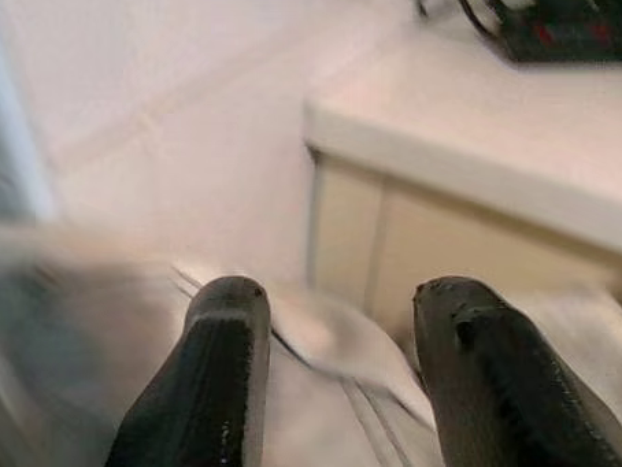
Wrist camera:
At which pixel can you see the counter, and how far away, in inches? Answer in JSON.
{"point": [545, 144], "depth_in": 14.4}
